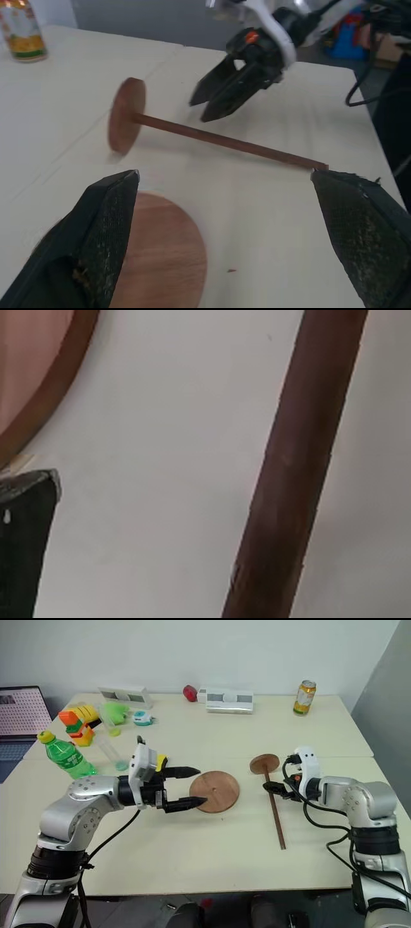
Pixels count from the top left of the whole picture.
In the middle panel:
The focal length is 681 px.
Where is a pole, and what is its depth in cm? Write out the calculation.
Pixel: (305, 453)
Edge pixels: (260, 475), (320, 490)
Apparent size = √((320 - 260)² + (490 - 475)²) = 62 px
Real size ≈ 1.1 cm
Distance = focal length · real size / apparent size = 681 · 1.1 / 62 = 12.1 cm
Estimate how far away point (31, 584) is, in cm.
9.0
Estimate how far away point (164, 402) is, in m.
0.19
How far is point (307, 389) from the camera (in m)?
0.12
